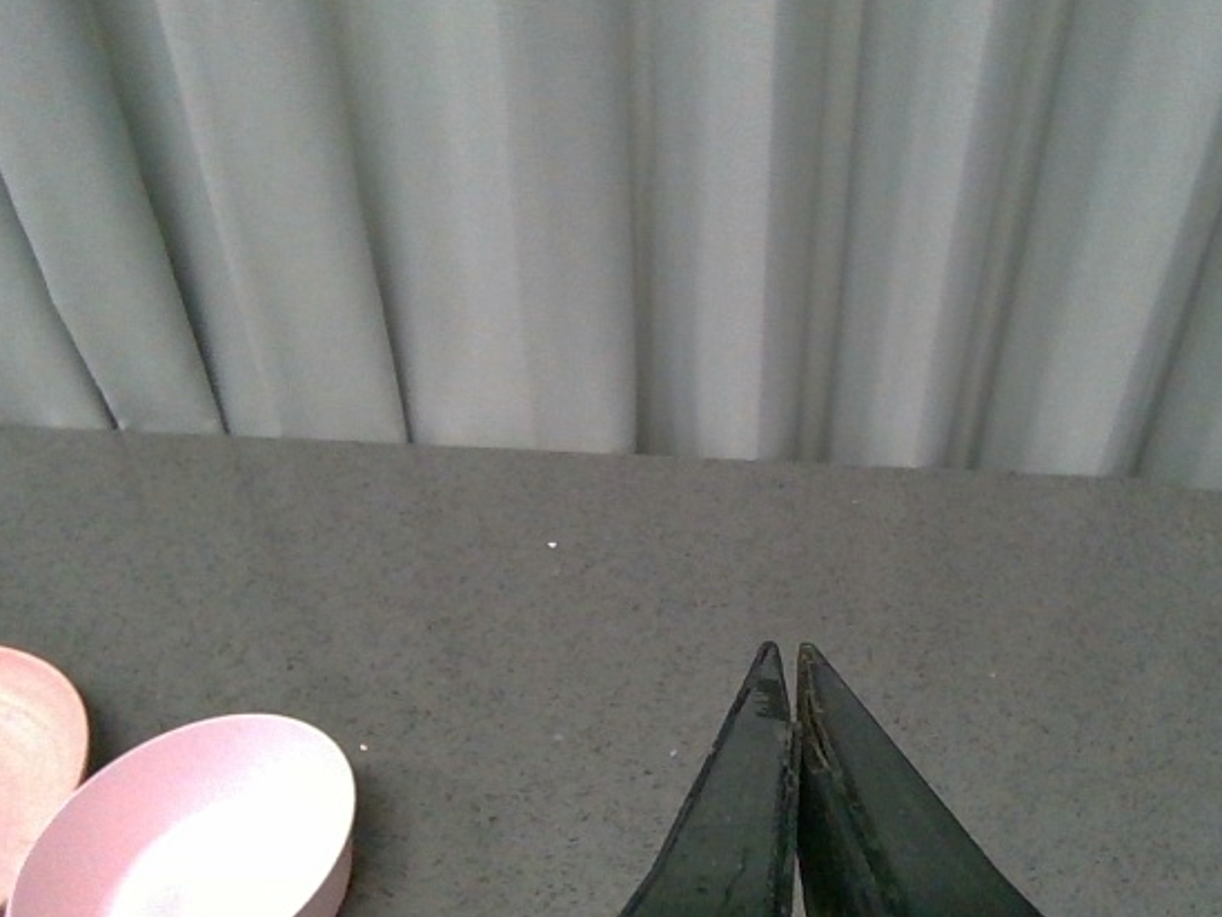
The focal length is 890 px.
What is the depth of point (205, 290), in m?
0.630
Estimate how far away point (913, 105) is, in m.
0.554
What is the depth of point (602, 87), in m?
0.539
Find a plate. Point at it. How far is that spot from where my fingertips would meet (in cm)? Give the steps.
Where the fingertips would meet: at (763, 666), depth ≈ 10.0 cm
Plate: at (190, 869), depth ≈ 37.5 cm
Forward = object depth - fingertip depth = 37.5 - 10.0 = 27.5 cm
Right of the fingertips ≈ -22.3 cm
Down from the fingertips ≈ 14.9 cm
Straight-line distance = √(forward² + right² + down²) = √(27.5² + (-22.3)² + 14.9²) = 38.4 cm
